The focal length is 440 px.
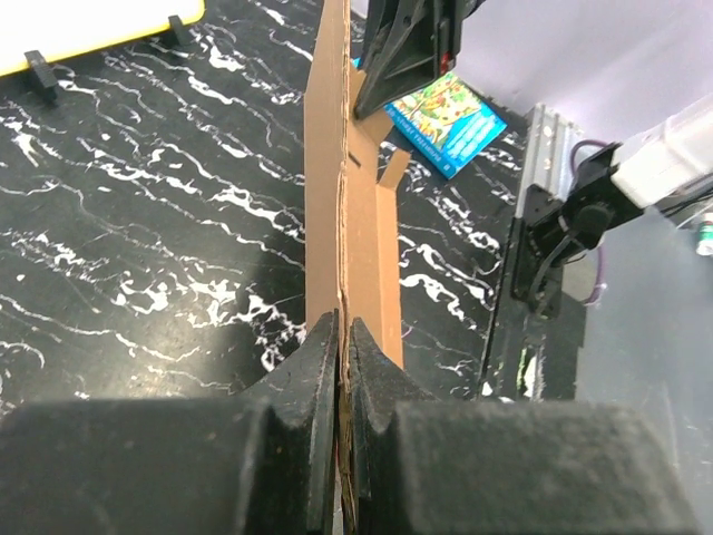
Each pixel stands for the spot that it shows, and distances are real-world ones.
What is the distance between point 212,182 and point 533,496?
44.7 centimetres

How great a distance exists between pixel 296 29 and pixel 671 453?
71.6cm

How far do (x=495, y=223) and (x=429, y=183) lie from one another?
103 mm

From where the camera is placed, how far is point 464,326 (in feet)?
1.58

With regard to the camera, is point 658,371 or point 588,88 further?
point 588,88

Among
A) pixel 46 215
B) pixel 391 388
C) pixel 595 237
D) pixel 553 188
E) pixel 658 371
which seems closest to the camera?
pixel 391 388

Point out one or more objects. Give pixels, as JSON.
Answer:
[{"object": "cardboard", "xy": [343, 167]}]

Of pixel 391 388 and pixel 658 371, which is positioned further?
pixel 658 371

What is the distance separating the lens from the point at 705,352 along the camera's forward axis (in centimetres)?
62.9

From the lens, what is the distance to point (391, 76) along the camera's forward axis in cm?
36.0

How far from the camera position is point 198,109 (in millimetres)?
468

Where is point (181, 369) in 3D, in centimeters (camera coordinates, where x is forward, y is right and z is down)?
(35.5, -13.6, 8.1)

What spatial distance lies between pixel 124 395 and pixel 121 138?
244 mm

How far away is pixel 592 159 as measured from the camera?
0.48 metres

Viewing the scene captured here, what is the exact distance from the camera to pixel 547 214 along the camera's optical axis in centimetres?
55.6

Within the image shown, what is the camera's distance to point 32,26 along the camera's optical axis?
1.265 feet

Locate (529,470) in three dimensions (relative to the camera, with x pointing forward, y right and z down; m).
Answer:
(0.030, 0.013, 0.014)

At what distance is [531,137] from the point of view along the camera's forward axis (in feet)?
2.26
